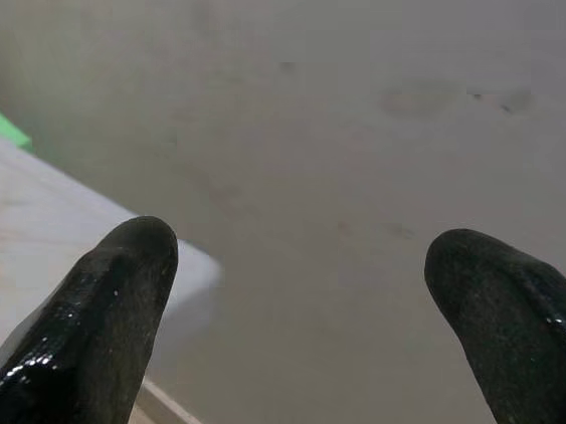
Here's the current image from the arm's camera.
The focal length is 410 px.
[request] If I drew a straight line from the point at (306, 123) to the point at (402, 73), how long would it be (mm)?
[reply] approximately 135 mm
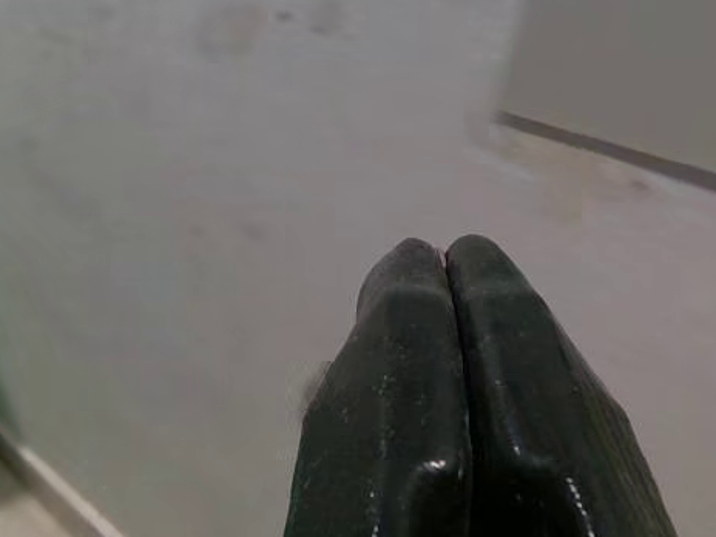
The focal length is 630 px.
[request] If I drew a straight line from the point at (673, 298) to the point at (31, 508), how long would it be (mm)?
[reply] approximately 1003 mm
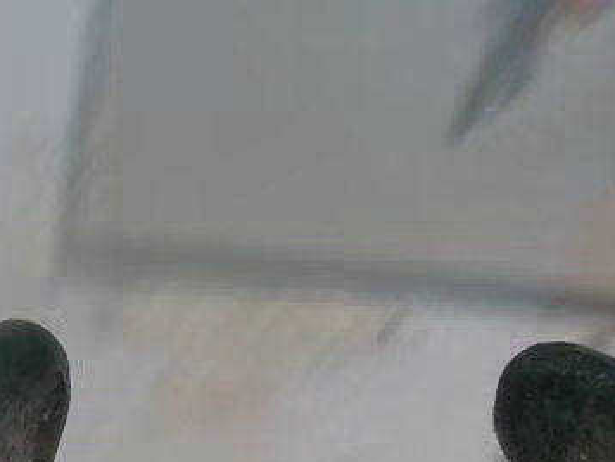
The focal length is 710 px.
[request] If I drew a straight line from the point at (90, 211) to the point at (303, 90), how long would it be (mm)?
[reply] approximately 54 mm
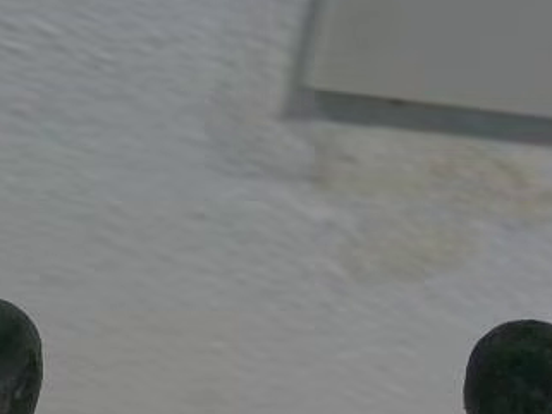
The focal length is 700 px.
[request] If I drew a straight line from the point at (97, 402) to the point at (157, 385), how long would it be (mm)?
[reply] approximately 20 mm
